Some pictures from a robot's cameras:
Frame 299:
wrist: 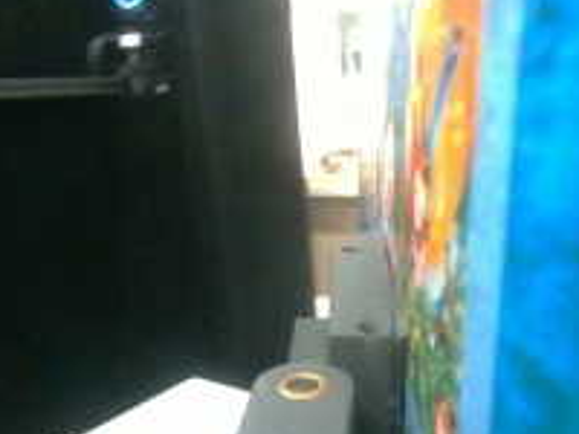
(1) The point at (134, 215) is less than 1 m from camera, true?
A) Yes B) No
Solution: B) No
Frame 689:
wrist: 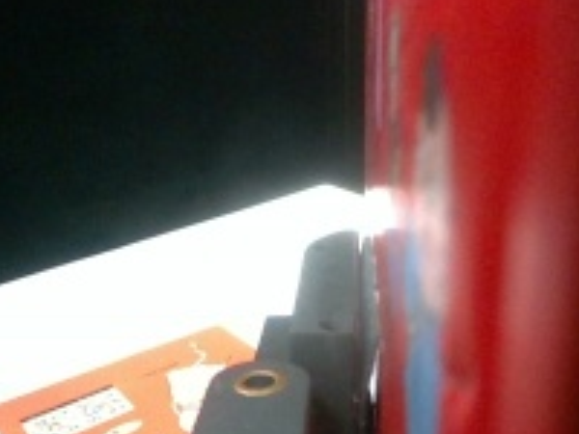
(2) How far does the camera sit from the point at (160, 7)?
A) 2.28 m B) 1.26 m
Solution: B) 1.26 m
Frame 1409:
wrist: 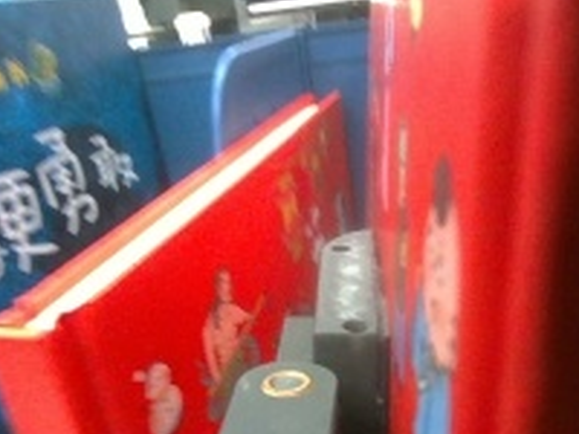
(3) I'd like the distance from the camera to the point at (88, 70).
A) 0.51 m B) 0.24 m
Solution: B) 0.24 m
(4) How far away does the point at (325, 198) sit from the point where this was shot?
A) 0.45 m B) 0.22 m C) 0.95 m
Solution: B) 0.22 m
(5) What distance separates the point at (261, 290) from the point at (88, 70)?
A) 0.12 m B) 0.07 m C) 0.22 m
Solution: A) 0.12 m
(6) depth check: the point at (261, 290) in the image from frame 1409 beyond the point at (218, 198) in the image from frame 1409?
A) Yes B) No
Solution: A) Yes
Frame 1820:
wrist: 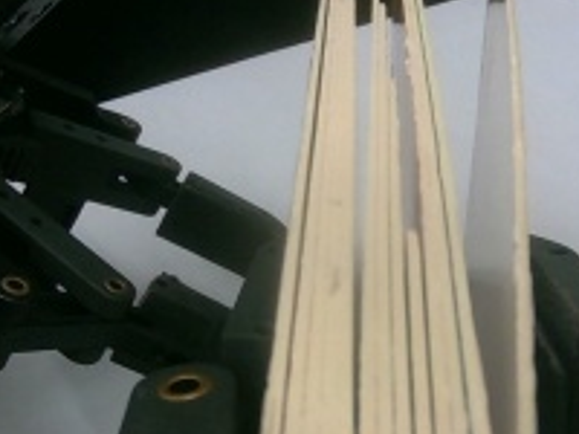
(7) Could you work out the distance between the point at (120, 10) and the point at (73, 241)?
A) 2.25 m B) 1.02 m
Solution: B) 1.02 m
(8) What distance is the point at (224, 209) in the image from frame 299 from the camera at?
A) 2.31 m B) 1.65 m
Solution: B) 1.65 m
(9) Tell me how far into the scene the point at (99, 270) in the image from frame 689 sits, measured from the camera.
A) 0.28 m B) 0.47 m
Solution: B) 0.47 m
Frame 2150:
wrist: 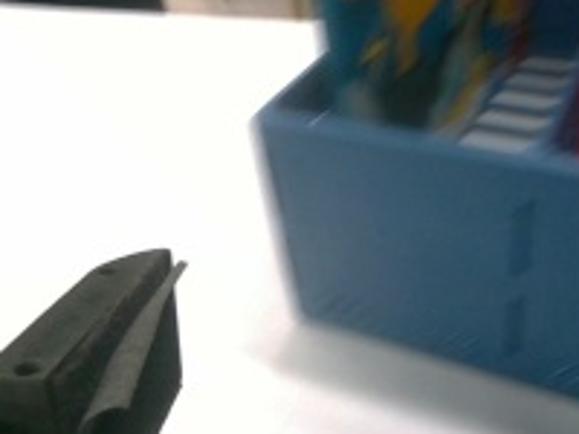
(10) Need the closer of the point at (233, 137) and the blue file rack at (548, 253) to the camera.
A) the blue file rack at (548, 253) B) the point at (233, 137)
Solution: A) the blue file rack at (548, 253)
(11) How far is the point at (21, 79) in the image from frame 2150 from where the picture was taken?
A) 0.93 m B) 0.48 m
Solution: B) 0.48 m
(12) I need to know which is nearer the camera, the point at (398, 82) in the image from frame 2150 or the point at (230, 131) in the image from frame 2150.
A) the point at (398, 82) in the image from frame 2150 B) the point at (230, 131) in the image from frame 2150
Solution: A) the point at (398, 82) in the image from frame 2150
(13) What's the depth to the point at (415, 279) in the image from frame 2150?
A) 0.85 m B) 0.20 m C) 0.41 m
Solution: B) 0.20 m
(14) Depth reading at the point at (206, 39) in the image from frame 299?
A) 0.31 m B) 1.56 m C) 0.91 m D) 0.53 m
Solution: B) 1.56 m
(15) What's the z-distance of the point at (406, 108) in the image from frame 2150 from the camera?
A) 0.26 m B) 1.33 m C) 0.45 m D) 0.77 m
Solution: A) 0.26 m
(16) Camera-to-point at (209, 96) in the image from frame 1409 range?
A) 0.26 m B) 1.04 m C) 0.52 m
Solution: A) 0.26 m
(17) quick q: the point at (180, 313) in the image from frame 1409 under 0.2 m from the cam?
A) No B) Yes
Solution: B) Yes
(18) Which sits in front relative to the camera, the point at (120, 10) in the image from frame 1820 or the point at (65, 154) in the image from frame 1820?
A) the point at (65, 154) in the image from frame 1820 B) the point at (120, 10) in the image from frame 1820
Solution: A) the point at (65, 154) in the image from frame 1820
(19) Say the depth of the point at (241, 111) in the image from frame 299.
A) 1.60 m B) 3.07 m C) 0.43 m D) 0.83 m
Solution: A) 1.60 m
